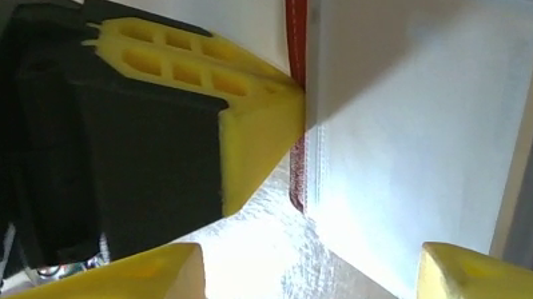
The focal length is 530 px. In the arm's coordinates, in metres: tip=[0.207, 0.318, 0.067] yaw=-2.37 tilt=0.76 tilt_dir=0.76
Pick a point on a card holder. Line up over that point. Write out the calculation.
Card holder: pixel (525, 108)
Going straight down, the gripper lands at: (443, 166)
Gap right in the image ≈ 0.016 m
Gap up in the image ≈ 0.022 m
Image right, in the arm's axes = (cos(yaw), sin(yaw)) = (cos(-2.37), sin(-2.37)) = (-0.717, -0.697)
Image up, in the arm's axes = (-sin(yaw), cos(yaw)) = (0.697, -0.717)
Move = gap right × image right + gap up × image up = 0.016 × (-0.717, -0.697) + 0.022 × (0.697, -0.717) = (0.004, -0.027) m
Goal = tip + move = (0.207, 0.318) + (0.004, -0.027) = (0.211, 0.291) m
Distance to move = √(0.004² + (-0.027)²) = 0.027 m
Already lined up (within 0.02 m)? 0.027 ≥ 0.02, so no
